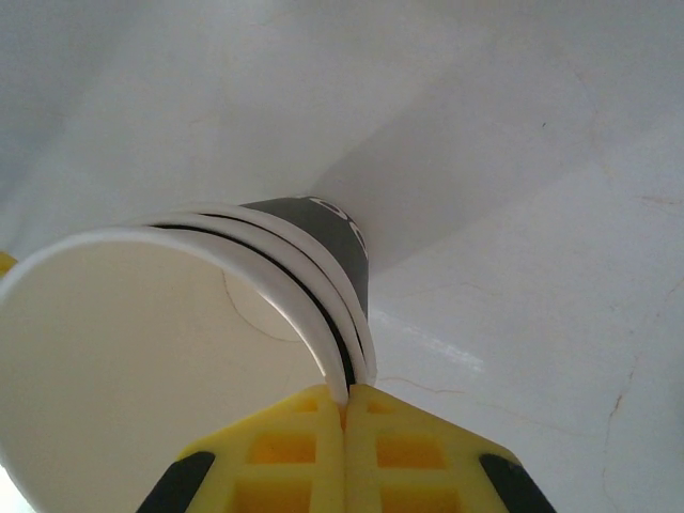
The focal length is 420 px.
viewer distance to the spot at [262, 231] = 9.6 centimeters
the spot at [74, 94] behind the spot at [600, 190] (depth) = 3.6 centimeters
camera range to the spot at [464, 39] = 18.8 centimeters
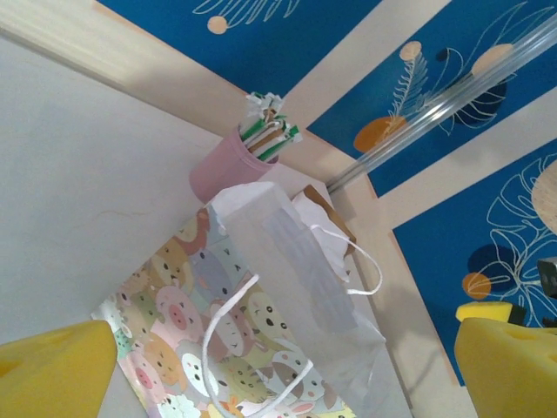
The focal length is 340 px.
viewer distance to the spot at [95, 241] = 47.9 centimeters
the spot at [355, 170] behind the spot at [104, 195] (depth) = 57.4 centimeters
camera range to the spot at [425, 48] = 78.8 centimeters
